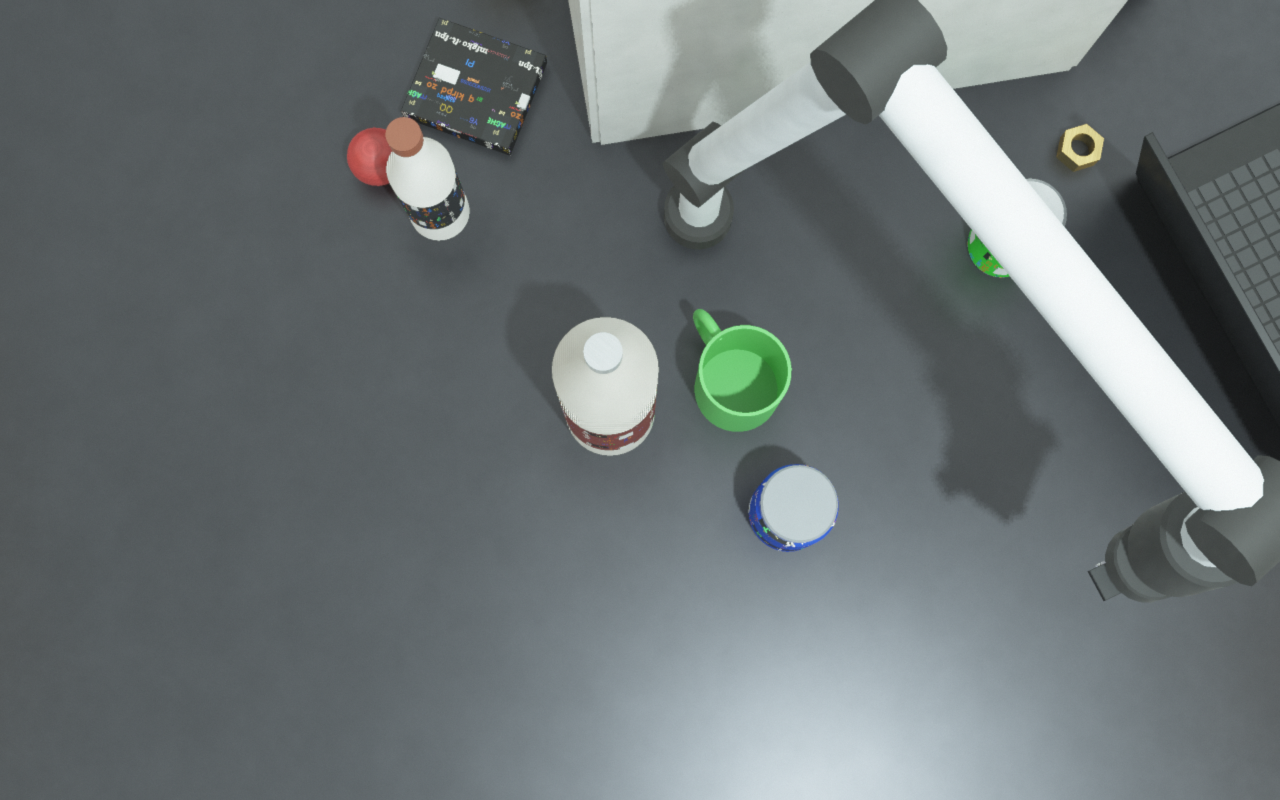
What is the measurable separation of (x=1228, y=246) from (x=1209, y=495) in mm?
694

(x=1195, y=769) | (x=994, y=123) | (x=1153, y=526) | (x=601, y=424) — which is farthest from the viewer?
(x=994, y=123)

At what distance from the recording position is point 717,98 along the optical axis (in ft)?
4.578

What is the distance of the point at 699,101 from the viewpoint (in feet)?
4.578

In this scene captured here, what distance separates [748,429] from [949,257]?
0.269 metres

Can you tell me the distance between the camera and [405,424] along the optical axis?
1.426m

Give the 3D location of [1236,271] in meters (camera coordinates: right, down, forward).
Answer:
(0.591, -0.127, 1.439)

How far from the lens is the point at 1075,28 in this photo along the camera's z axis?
1.370m

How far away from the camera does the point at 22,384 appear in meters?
1.432

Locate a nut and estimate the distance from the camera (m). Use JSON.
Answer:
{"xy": [1085, 137], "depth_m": 1.462}

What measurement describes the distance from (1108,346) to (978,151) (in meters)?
0.133

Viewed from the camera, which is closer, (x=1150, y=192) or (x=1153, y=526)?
(x=1153, y=526)

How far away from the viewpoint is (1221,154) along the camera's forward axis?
145.9cm

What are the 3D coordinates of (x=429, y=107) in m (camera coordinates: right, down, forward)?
(-0.211, -0.293, 1.455)

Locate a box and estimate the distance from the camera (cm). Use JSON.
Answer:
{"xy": [474, 86], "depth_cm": 145.8}

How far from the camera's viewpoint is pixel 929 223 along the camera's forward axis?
1460 millimetres

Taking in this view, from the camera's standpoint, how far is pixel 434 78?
4.788 feet

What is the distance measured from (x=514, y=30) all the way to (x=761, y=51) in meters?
0.314

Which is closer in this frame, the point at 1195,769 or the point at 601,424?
the point at 601,424
